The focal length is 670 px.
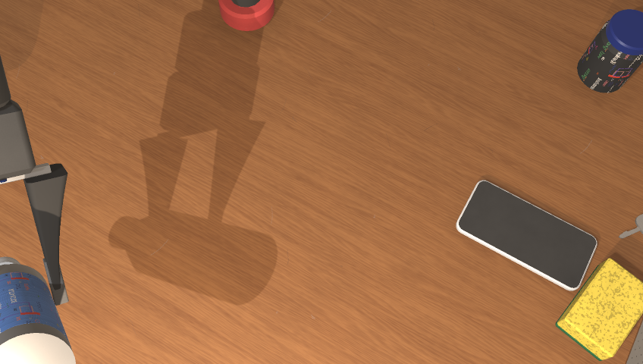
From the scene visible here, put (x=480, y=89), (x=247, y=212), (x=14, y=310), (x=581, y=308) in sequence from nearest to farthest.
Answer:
(x=14, y=310)
(x=581, y=308)
(x=247, y=212)
(x=480, y=89)

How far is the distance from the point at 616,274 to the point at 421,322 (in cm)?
23.0

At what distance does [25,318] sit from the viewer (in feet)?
1.494

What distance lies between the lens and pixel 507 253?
2.623 ft

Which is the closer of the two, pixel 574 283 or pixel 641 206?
pixel 574 283

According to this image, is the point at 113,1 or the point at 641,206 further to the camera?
the point at 113,1

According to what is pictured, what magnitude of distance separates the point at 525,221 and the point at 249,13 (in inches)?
17.51

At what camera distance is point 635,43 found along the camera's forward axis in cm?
81.0

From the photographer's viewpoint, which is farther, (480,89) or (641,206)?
(480,89)

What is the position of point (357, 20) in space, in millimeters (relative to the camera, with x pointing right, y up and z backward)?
(50, 225, -934)

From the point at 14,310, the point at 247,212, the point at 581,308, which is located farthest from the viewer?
the point at 247,212

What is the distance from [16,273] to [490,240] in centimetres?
52.4

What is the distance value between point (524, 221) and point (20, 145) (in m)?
0.579

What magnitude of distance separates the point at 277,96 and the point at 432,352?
0.377 meters

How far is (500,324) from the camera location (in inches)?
30.47

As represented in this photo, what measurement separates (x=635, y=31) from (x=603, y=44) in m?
0.037

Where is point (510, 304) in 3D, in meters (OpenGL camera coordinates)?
(0.221, -0.143, -0.784)

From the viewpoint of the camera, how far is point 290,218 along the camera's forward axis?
0.816 meters

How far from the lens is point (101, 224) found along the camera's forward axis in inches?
31.62

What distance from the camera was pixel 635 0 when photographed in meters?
0.967

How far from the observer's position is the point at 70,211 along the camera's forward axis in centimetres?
80.8

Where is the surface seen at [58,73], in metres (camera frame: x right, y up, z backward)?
(-0.347, 0.143, -0.883)

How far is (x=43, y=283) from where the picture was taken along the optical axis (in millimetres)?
536
